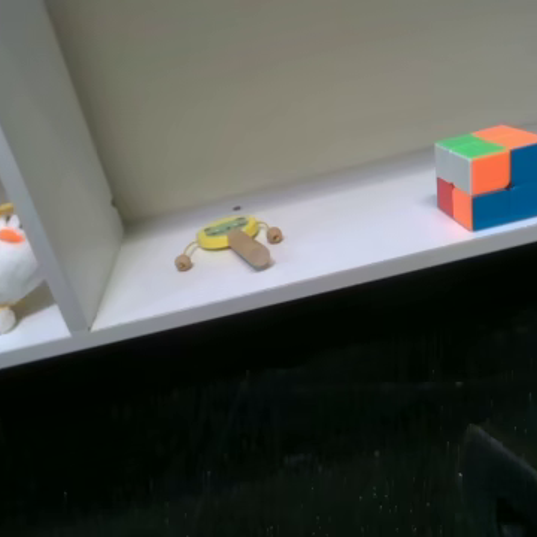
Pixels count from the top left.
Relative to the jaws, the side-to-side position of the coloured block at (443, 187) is 13.9cm to the right.
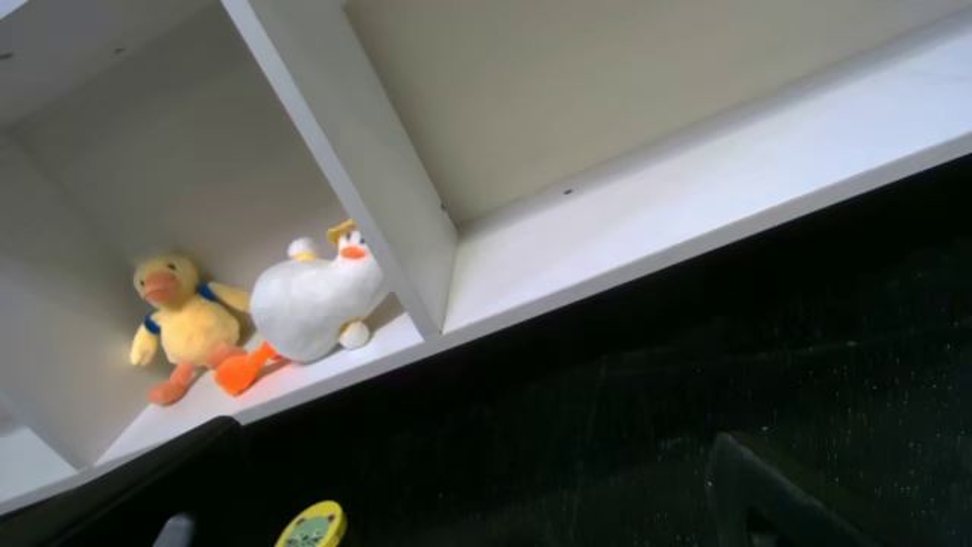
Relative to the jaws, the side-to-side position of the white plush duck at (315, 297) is 12.2cm to the left.
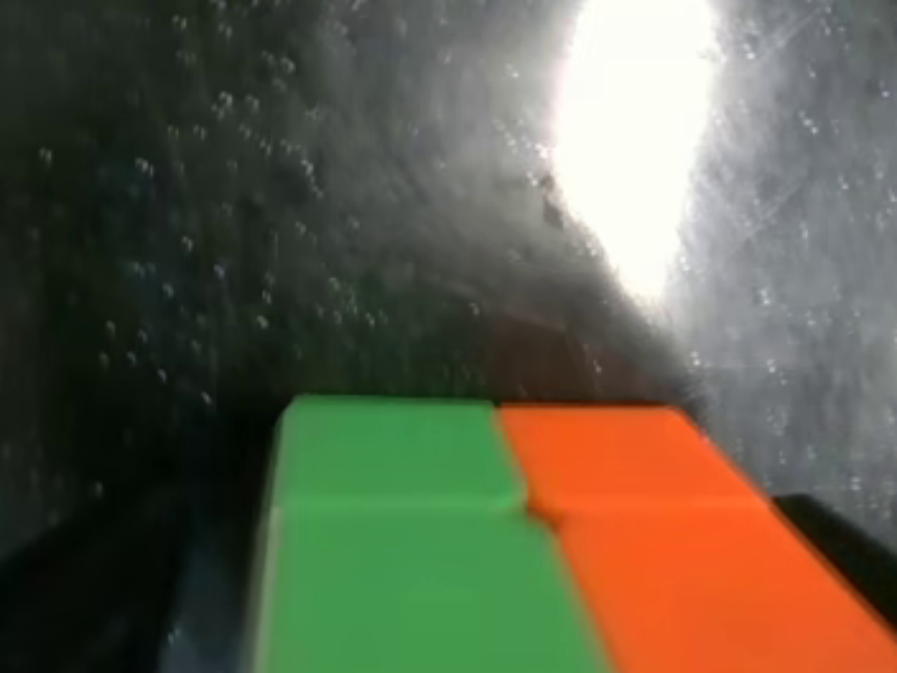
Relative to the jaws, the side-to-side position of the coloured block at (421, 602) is 0.4cm to the left.
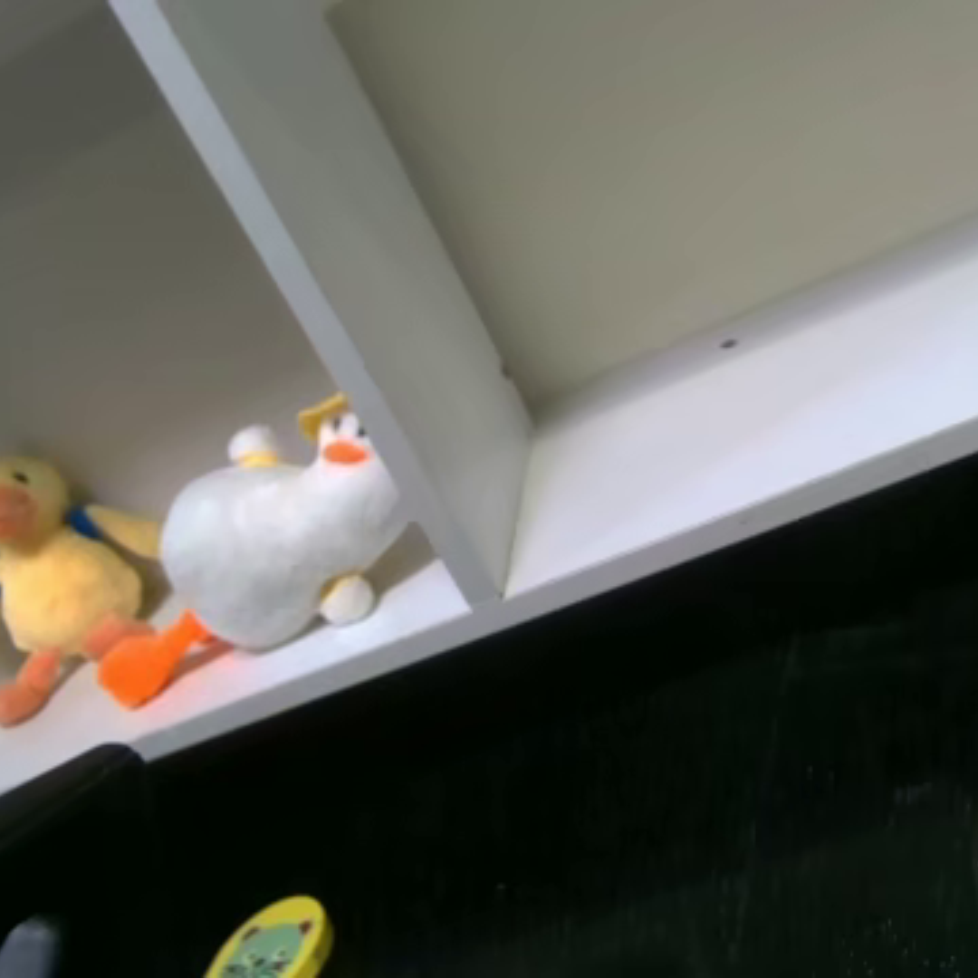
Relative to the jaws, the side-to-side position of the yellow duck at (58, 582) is 26.5cm to the left.
